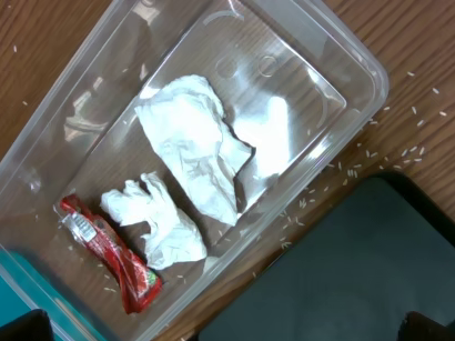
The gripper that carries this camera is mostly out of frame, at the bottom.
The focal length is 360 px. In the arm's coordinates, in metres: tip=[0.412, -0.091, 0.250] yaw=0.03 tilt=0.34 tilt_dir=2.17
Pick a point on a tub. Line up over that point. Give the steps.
Tub: at (27, 190)
Spot straight below the gripper: (268, 214)
Gap right in the picture ≈ -0.231 m
Gap up in the picture ≈ 0.006 m
Picture right, in the arm's axes = (cos(yaw), sin(yaw)) = (cos(0.03), sin(0.03)) = (1.000, 0.030)
Picture up, in the arm's axes = (-sin(yaw), cos(yaw)) = (-0.030, 1.000)
Move = gap right * picture right + gap up * picture up = -0.231 * (1.000, 0.030) + 0.006 * (-0.030, 1.000) = (-0.231, -0.001) m
Goal = tip + move = (0.412, -0.091) + (-0.231, -0.001) = (0.181, -0.092) m
Length of the move = sqrt((-0.231)^2 + (-0.001)^2) = 0.231 m
Lined up before moving (within 0.02 m)? 0.231 >= 0.02, so no
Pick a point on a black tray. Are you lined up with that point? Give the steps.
Black tray: at (372, 300)
Spot straight below the gripper: (268, 214)
Gap right in the picture ≈ 0.092 m
Gap up in the picture ≈ -0.094 m
Picture right, in the arm's axes = (cos(yaw), sin(yaw)) = (cos(0.03), sin(0.03)) = (1.000, 0.030)
Picture up, in the arm's axes = (-sin(yaw), cos(yaw)) = (-0.030, 1.000)
Move = gap right * picture right + gap up * picture up = 0.092 * (1.000, 0.030) + (-0.094) * (-0.030, 1.000) = (0.095, -0.091) m
Goal = tip + move = (0.412, -0.091) + (0.095, -0.091) = (0.507, -0.182) m
Length of the move = sqrt(0.095^2 + (-0.091)^2) = 0.132 m
Lined up (within 0.02 m)? 0.132 >= 0.02, so no
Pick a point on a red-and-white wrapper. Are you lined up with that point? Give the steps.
Red-and-white wrapper: at (111, 250)
Spot straight below the gripper: (268, 214)
Gap right in the picture ≈ -0.162 m
Gap up in the picture ≈ -0.057 m
Picture right, in the arm's axes = (cos(yaw), sin(yaw)) = (cos(0.03), sin(0.03)) = (1.000, 0.030)
Picture up, in the arm's axes = (-sin(yaw), cos(yaw)) = (-0.030, 1.000)
Move = gap right * picture right + gap up * picture up = -0.162 * (1.000, 0.030) + (-0.057) * (-0.030, 1.000) = (-0.160, -0.062) m
Goal = tip + move = (0.412, -0.091) + (-0.160, -0.062) = (0.252, -0.153) m
Length of the move = sqrt((-0.160)^2 + (-0.062)^2) = 0.172 m
Lined up (within 0.02 m)? 0.172 >= 0.02, so no
